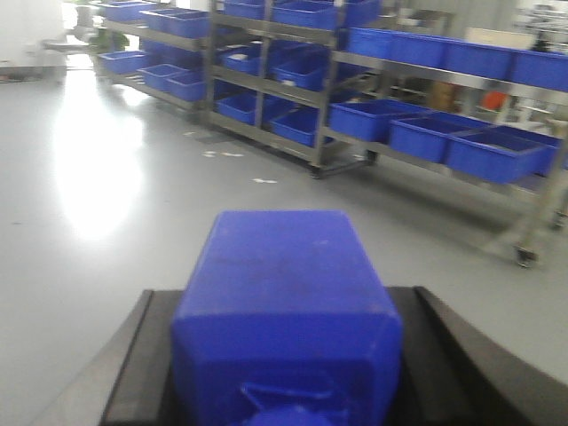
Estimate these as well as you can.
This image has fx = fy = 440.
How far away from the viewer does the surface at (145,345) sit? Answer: about 9 cm
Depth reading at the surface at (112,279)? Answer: about 178 cm
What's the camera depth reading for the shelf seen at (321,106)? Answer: about 290 cm
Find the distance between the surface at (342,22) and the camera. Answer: about 269 cm
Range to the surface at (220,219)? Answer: about 12 cm
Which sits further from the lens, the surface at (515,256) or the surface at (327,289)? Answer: the surface at (515,256)
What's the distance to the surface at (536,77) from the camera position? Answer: about 207 cm
